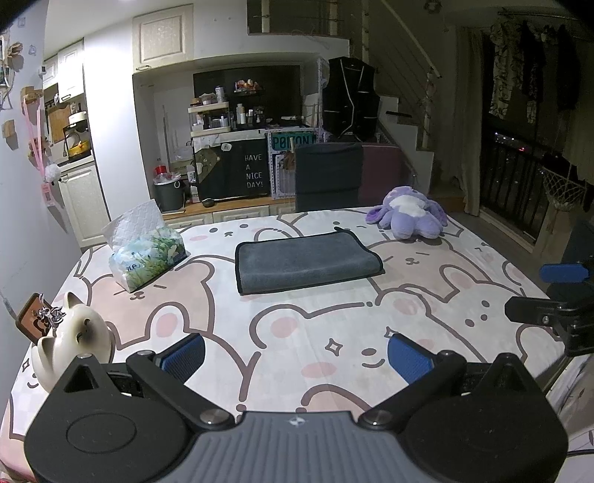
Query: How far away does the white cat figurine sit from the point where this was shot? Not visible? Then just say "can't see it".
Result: about 30.5 cm
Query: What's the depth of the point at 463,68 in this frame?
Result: about 202.6 cm
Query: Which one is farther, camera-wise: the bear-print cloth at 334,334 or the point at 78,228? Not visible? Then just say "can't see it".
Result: the point at 78,228
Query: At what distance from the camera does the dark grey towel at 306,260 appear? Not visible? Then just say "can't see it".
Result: about 60.4 cm
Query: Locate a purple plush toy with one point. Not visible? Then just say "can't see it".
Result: 408,217
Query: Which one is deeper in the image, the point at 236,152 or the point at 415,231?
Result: the point at 236,152
